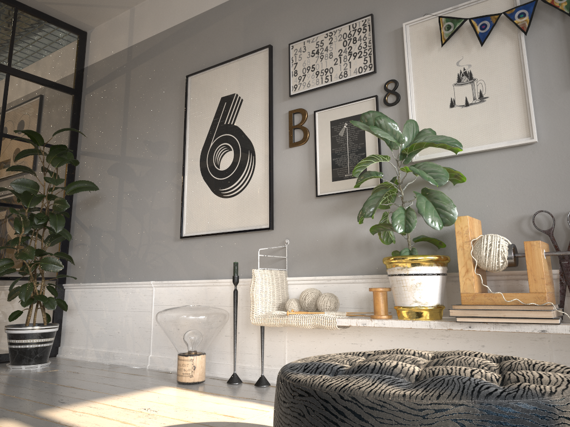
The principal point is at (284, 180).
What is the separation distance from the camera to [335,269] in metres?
2.73

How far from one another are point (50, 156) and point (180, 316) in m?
1.83

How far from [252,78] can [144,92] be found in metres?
1.21

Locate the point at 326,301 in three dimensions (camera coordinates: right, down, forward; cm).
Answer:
(21, 63, 253)

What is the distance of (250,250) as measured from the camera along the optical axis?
311cm

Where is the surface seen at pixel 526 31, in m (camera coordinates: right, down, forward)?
(1.12, -0.69, 2.29)

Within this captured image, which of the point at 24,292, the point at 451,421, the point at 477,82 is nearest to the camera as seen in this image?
the point at 451,421

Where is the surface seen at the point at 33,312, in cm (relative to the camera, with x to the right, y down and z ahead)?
(-205, 109, 403)

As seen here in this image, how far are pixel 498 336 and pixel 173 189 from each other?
7.81 ft

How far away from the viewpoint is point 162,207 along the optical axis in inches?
145

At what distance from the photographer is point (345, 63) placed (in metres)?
2.90

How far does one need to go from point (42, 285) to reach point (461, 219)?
3.12 m

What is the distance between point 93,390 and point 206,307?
0.73m

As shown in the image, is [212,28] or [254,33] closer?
[254,33]

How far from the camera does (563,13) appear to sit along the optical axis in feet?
7.40

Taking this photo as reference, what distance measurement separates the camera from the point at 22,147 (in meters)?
4.14

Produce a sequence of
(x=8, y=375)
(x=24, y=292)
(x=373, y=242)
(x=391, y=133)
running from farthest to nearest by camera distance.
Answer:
(x=24, y=292)
(x=8, y=375)
(x=373, y=242)
(x=391, y=133)

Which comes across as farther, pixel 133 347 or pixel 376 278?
pixel 133 347

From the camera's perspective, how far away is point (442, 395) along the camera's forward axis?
2.86 ft

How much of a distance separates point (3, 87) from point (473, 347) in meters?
3.99

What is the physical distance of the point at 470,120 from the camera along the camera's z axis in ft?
7.89

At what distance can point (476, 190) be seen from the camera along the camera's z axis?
2.35 metres

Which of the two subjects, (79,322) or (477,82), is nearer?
(477,82)
